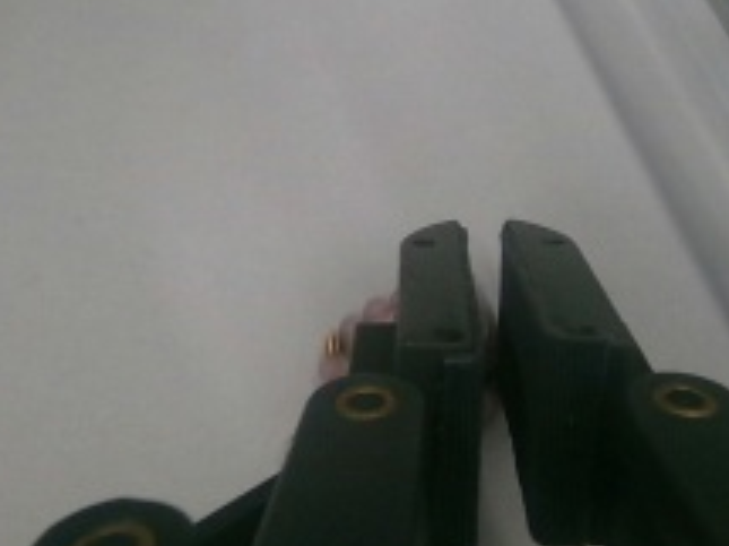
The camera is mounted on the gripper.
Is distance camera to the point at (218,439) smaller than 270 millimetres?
Yes
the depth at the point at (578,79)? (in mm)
Approx. 128 millimetres
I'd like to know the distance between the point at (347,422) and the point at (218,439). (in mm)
Approx. 51 millimetres
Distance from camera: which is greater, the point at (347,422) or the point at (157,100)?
The point at (157,100)
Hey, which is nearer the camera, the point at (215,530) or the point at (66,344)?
The point at (215,530)
